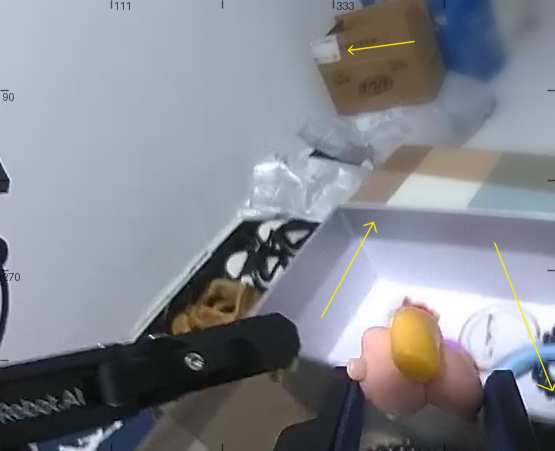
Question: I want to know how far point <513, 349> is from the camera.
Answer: around 21.9 cm

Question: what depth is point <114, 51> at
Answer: around 95.4 cm

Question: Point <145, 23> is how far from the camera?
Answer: around 97.9 cm

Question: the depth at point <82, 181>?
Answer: around 96.3 cm

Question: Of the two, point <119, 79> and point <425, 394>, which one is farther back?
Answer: point <119, 79>

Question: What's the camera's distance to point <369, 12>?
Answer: around 115.5 cm

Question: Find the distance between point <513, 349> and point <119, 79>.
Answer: around 94.9 cm

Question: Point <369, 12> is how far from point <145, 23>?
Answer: around 54.8 cm

